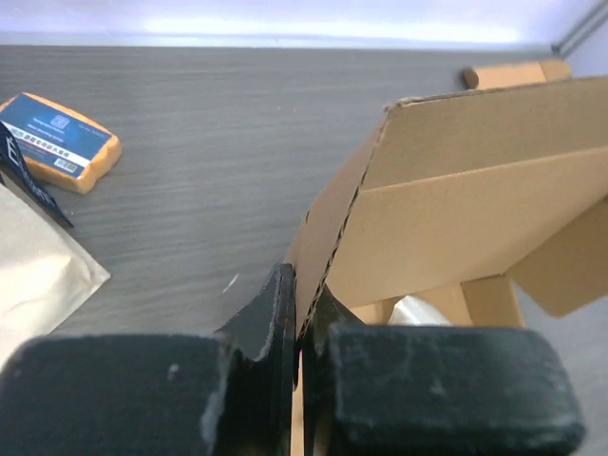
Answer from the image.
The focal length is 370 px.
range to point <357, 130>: 50.6 cm
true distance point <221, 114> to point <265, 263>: 20.0 cm
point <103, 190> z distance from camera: 39.1 cm
